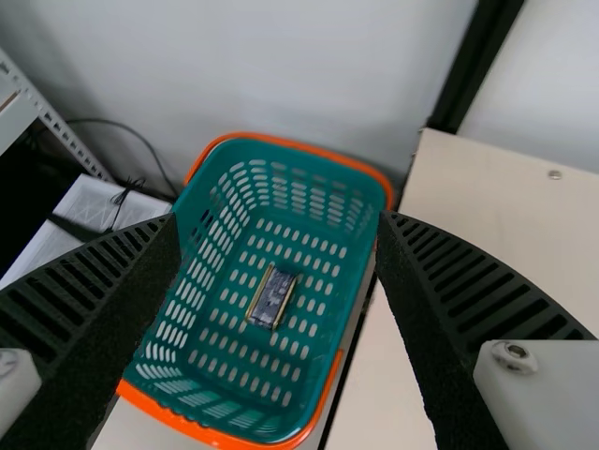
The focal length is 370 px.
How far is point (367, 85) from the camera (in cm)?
55.0
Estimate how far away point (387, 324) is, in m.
0.391
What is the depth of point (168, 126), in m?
0.858
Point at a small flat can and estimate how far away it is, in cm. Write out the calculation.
Position in the image: (270, 296)
Edges: (258, 326), (283, 271)
Span in the image = √((283 - 258)² + (326 - 271)²) = 60 px
Actual span ≈ 9.5 cm
Depth = focal length × actual span / span in the image = 370 × 9.5 / 60 = 58.6 cm
